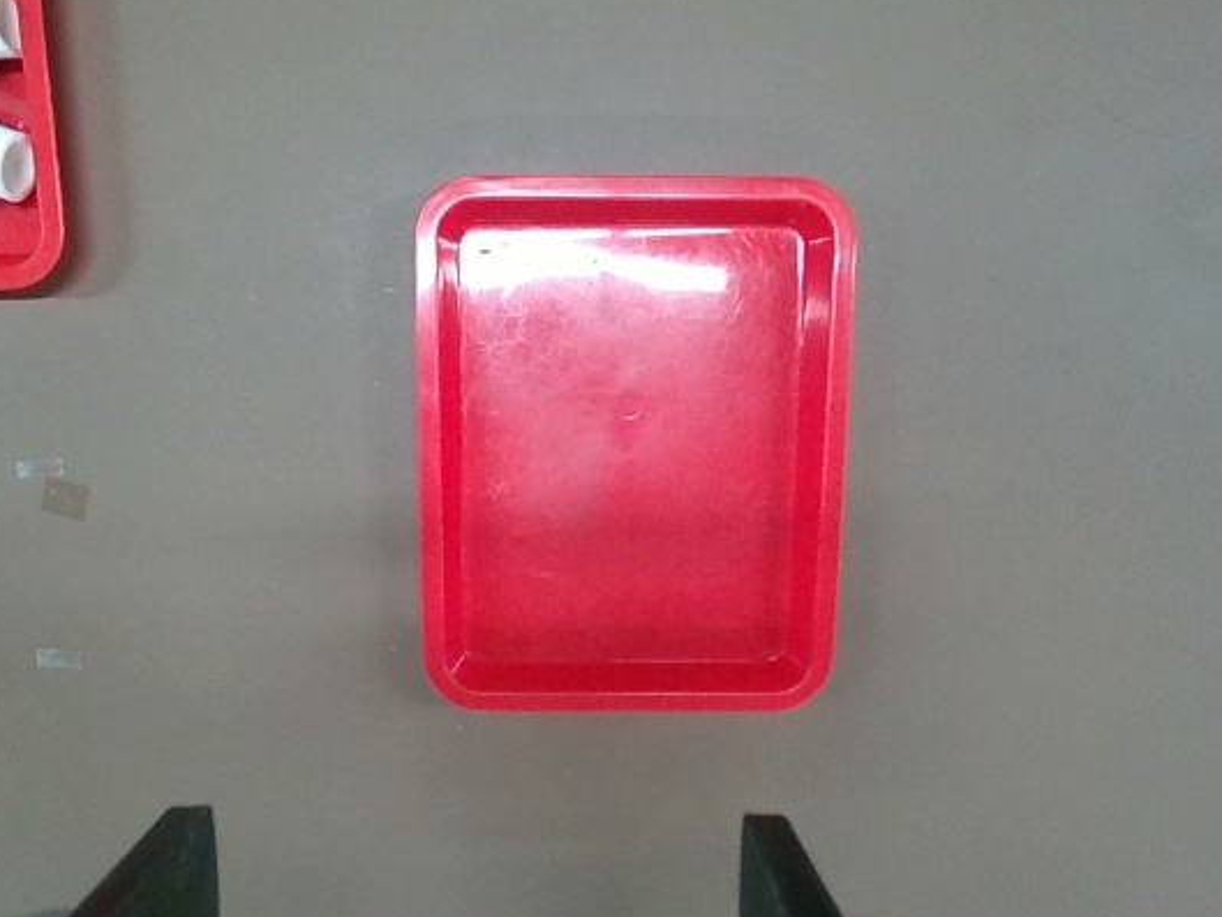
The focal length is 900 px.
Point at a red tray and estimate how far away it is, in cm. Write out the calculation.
Pixel: (636, 336)
Edges: (636, 179), (636, 707)
Span in the image = 707 - 179 = 528 px
Actual span: about 32.8 cm
Depth = focal length * actual span / span in the image = 900 * 32.8 / 528 = 55.9 cm
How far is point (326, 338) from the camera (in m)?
0.57
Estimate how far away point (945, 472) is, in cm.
58.5
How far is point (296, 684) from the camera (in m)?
0.61
